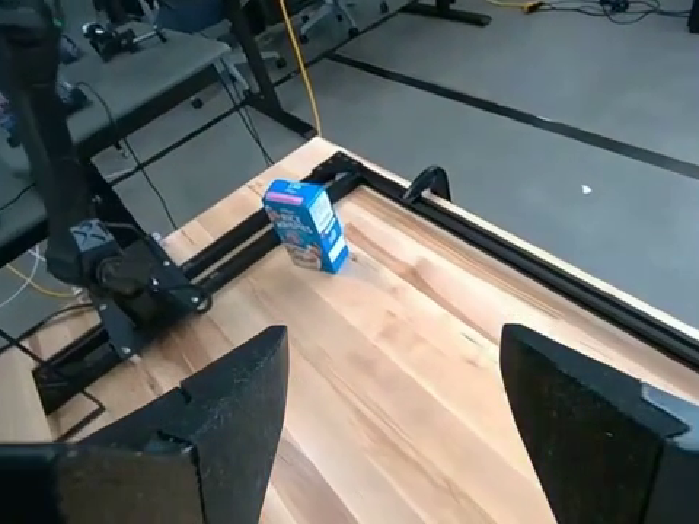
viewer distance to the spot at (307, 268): 0.668 m
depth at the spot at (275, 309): 0.631 m
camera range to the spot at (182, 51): 1.004 m
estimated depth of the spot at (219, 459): 0.065 m
